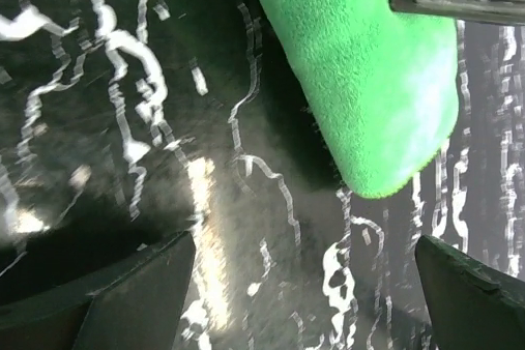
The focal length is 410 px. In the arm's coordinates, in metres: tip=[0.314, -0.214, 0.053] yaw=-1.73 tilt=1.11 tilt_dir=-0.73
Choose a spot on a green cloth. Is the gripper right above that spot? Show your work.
Green cloth: pixel (374, 67)
Spot straight below the gripper: (232, 238)
Gap right in the picture ~ 0.029 m
Gap up in the picture ~ 0.072 m
Picture right, in the arm's axes = (cos(yaw), sin(yaw)) = (cos(-1.73), sin(-1.73)) = (-0.159, -0.987)
Picture up, in the arm's axes = (-sin(yaw), cos(yaw)) = (0.987, -0.159)
Move = gap right * picture right + gap up * picture up = 0.029 * (-0.159, -0.987) + 0.072 * (0.987, -0.159) = (0.066, -0.040) m
Goal = tip + move = (0.314, -0.214) + (0.066, -0.040) = (0.380, -0.254) m
Length of the move = sqrt(0.066**2 + (-0.040)**2) = 0.077 m
Lined up (within 0.02 m)? 0.077 >= 0.02, so no
